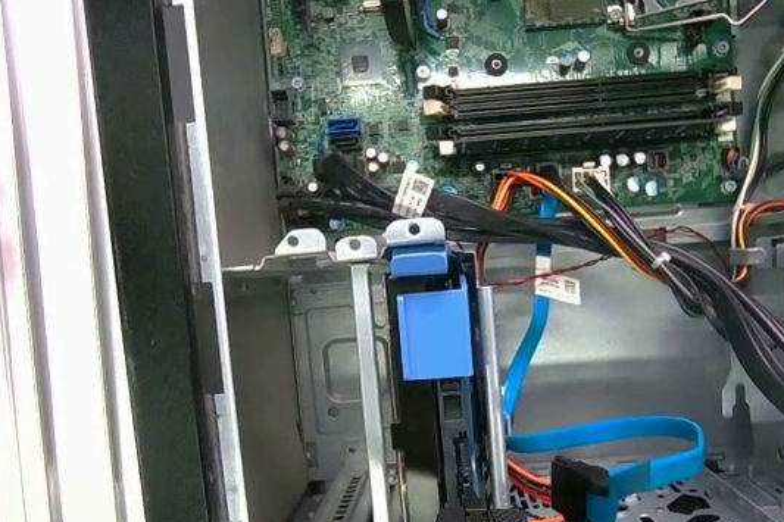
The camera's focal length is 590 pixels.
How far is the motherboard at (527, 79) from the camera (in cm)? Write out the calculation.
True span ~ 24.2 cm
Edges: (269, 79), (737, 79)
Apparent span = 737 - 269 = 468 px
Distance = focal length * true span / apparent span = 590 * 24.2 / 468 = 30.5 cm
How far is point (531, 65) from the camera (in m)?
0.309
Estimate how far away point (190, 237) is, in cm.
16.4
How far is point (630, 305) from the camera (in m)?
0.336
